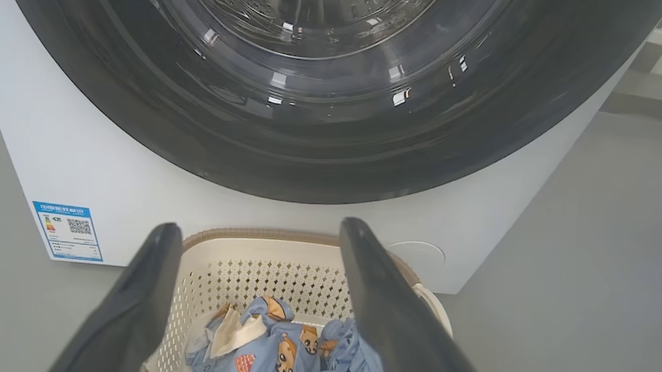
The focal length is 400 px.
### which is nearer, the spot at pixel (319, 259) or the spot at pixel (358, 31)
spot at pixel (358, 31)

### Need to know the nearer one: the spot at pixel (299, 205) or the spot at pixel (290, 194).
spot at pixel (290, 194)

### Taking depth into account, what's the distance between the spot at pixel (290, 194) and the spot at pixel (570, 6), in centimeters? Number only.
26.9

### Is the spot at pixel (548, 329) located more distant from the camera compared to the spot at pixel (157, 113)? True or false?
true

